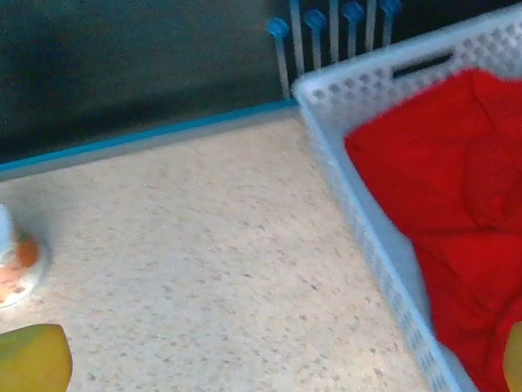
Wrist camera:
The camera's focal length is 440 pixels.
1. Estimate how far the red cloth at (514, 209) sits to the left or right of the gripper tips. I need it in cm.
That's 18.0 cm to the right.
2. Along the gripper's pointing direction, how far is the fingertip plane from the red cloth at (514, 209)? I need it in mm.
About 229 mm along the axis.
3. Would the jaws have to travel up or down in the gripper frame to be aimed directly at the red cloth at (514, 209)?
Shift down.
